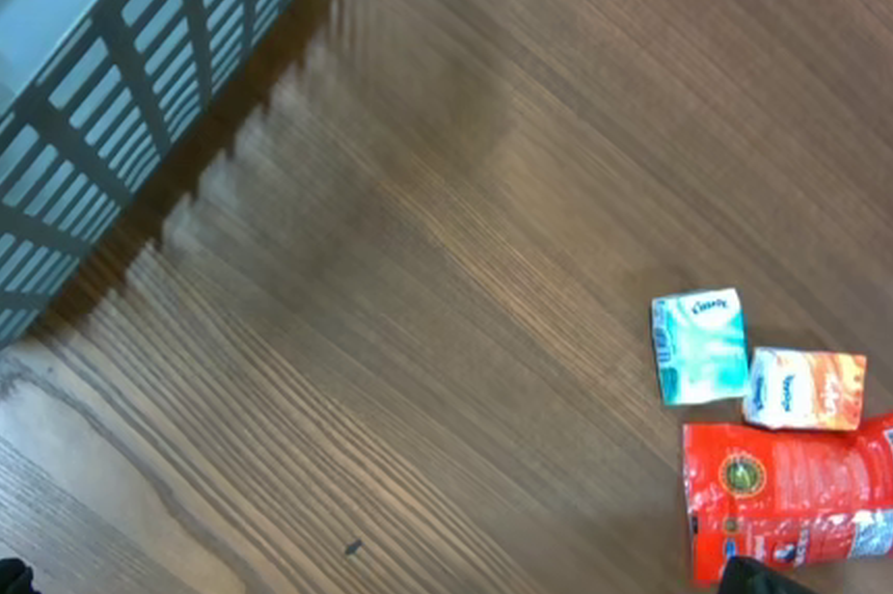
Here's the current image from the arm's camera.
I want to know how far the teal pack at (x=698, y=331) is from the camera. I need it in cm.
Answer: 43.8cm or so.
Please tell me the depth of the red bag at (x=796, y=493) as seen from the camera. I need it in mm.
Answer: I'd say 446mm.
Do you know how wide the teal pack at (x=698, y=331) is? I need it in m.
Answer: Something like 0.055m.
